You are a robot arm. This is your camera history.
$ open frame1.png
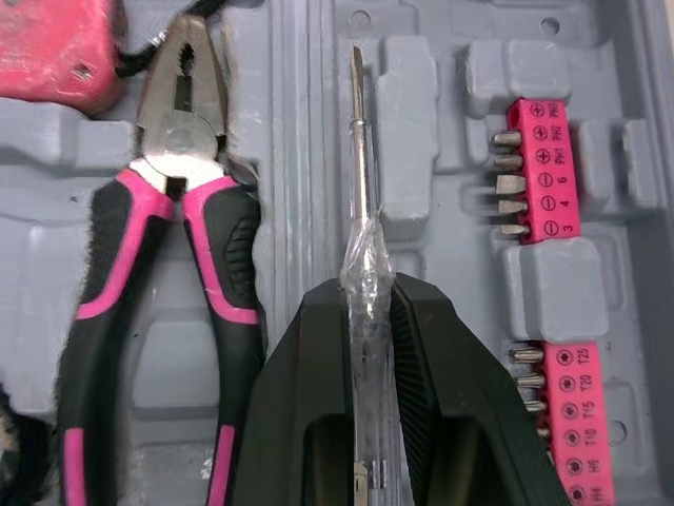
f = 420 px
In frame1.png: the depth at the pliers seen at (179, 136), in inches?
4.9 inches.
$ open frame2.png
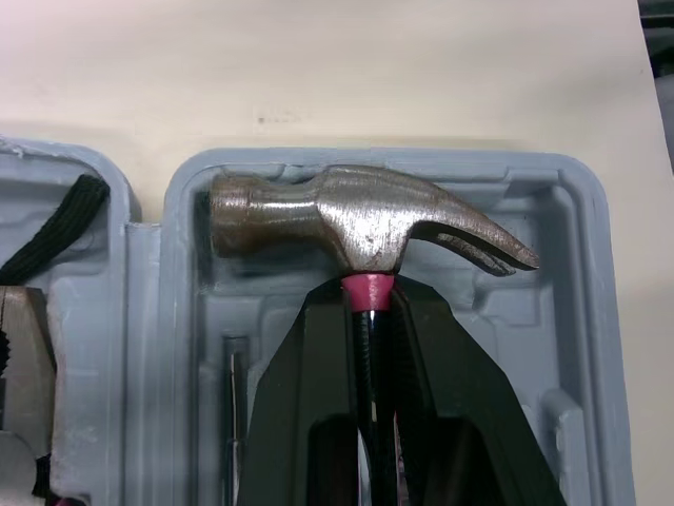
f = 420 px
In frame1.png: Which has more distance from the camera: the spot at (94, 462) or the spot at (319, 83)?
The spot at (319, 83).
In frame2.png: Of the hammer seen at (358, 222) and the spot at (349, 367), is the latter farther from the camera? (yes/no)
No.
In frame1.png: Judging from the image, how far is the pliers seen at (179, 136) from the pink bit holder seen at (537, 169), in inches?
4.3 inches.
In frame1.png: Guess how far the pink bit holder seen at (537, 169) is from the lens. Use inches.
4.9 inches.
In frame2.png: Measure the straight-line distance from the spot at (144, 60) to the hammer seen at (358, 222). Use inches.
3.6 inches.
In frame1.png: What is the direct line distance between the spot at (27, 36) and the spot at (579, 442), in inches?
7.9 inches.
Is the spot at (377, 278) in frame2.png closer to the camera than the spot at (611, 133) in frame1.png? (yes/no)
Yes.
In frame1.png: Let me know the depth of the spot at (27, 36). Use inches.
4.9 inches.
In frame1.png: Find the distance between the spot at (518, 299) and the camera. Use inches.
4.7 inches.
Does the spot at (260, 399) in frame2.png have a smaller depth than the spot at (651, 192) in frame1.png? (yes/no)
Yes.
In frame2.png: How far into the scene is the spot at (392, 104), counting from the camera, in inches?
5.1 inches.
